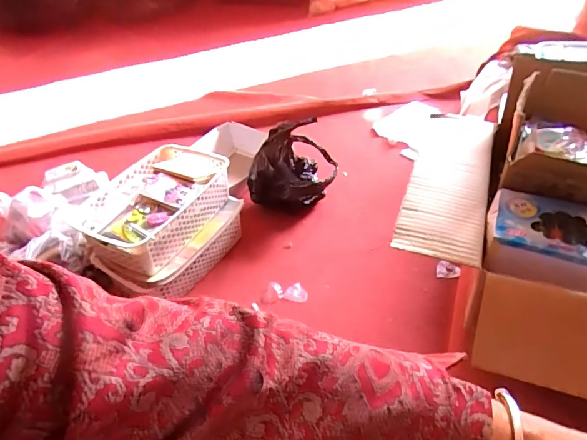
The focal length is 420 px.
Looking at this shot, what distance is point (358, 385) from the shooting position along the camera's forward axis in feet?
0.707

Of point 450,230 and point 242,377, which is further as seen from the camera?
point 450,230

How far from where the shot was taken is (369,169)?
130.8 cm

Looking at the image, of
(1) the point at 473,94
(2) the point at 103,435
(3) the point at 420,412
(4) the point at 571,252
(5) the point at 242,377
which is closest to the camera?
(2) the point at 103,435

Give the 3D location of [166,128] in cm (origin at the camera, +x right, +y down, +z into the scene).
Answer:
(-43.1, -31.0, 142.2)

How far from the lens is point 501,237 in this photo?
1.655ft

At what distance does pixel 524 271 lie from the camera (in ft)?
1.643

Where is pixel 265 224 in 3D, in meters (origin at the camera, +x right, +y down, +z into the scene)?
(-0.072, 0.010, 1.069)

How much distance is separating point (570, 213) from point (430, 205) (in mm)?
168

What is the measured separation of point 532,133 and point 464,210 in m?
0.185

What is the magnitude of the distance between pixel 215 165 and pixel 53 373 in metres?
0.780

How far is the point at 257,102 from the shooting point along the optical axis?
5.053 feet

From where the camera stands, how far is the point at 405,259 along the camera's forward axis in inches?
34.84

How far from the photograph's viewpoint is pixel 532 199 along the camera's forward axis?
1.822ft

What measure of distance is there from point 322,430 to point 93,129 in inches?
59.52

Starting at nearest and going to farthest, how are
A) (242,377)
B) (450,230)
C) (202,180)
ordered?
(242,377), (450,230), (202,180)

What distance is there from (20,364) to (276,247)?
0.839 m

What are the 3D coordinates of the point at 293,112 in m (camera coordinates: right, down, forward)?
(-0.001, -0.366, 1.426)

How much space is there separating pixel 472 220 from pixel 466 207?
2.3cm

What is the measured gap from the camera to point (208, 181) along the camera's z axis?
0.866 metres

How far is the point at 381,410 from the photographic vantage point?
8.44 inches

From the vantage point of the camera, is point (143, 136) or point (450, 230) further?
point (143, 136)
